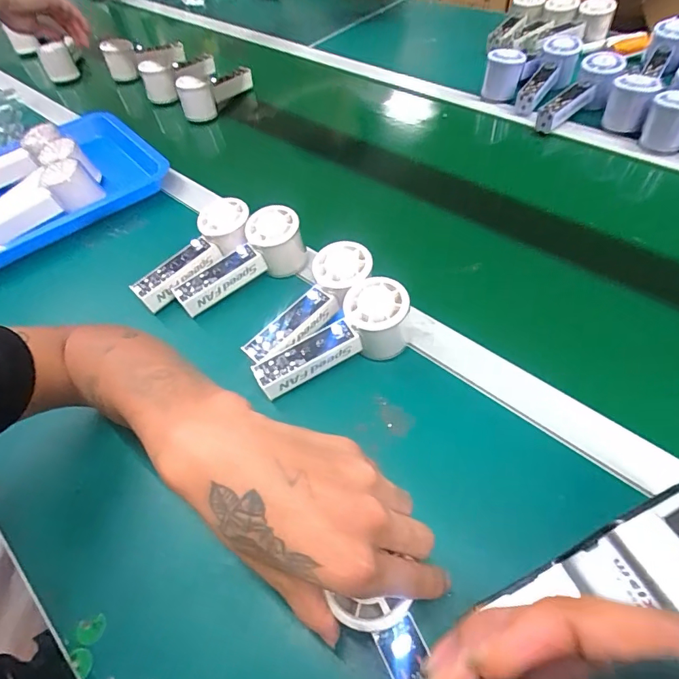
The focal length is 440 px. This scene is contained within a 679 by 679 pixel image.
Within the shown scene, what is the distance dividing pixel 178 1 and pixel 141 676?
162.9 cm

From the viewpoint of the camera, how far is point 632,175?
64.1 cm

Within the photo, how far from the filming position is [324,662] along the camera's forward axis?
0.281 m

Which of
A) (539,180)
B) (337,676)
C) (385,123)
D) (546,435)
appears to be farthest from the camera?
(385,123)

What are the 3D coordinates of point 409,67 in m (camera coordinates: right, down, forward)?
(0.180, -0.705, 1.136)

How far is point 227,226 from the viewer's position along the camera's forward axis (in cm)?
47.2

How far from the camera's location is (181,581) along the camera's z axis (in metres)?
0.318

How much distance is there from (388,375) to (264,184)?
548 millimetres

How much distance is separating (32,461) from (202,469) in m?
0.286

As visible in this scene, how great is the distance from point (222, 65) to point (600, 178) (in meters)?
1.077

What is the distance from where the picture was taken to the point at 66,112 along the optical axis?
87.9 cm

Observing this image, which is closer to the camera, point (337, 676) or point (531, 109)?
point (337, 676)

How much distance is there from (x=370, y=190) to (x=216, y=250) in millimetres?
303

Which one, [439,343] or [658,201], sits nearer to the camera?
[439,343]

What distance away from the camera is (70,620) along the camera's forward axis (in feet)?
1.012

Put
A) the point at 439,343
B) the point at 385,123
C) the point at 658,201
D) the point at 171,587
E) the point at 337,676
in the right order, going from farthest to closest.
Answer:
the point at 385,123, the point at 658,201, the point at 439,343, the point at 171,587, the point at 337,676

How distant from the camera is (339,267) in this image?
413 millimetres

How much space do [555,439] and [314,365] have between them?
0.684 feet

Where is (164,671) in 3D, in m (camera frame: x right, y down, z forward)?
(-0.114, 0.215, 0.285)

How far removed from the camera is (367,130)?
997 millimetres

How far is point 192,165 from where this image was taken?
0.927m

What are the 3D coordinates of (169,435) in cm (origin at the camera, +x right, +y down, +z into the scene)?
(-8.4, 4.8, 21.8)
